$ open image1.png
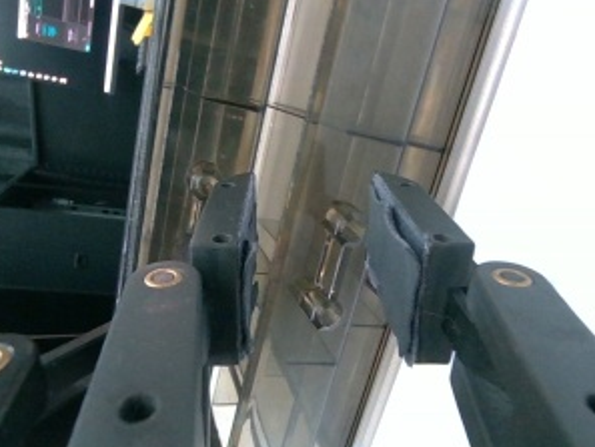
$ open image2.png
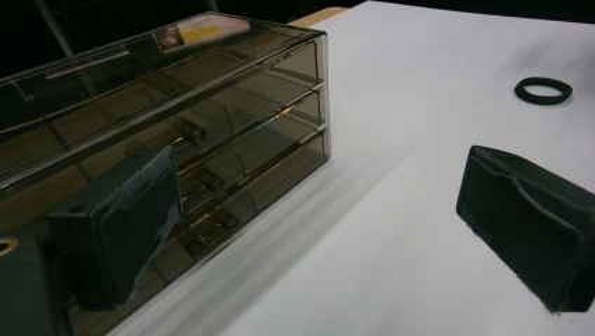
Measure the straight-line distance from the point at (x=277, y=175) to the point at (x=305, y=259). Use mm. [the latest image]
around 61 mm

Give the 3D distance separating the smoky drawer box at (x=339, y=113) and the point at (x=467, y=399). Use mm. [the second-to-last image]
around 78 mm

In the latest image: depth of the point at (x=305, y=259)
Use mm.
around 190 mm

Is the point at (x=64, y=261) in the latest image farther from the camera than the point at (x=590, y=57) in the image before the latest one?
no

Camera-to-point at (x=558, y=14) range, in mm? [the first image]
around 127 mm

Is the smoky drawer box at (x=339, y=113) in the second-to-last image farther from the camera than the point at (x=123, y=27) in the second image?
no

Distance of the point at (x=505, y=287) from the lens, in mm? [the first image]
around 69 mm

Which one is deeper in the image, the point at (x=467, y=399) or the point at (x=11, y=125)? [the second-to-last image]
the point at (x=11, y=125)

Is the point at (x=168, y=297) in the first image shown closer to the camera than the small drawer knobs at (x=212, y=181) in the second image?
yes

